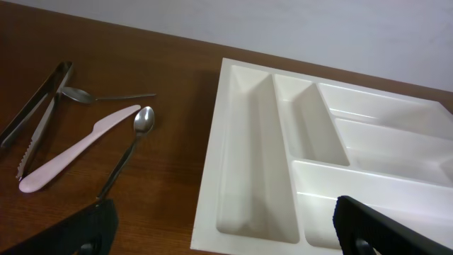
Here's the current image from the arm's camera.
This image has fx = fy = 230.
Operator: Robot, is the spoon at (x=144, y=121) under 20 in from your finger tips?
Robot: Yes
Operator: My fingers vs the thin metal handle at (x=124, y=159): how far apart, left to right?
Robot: 4.8 in left
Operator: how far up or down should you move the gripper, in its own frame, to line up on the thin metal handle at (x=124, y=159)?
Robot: 3.2 in down
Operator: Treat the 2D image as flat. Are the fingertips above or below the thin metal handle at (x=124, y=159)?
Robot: Below
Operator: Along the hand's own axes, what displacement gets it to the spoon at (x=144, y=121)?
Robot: 4.4 in left, 2.2 in down, 8.2 in forward
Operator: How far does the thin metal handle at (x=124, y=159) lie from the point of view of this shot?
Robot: About 10.8 in
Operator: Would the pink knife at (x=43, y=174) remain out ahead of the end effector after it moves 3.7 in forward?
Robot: Yes
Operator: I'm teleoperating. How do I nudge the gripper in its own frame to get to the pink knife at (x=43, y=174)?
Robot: 7.4 in left, 2.9 in down, 4.6 in forward
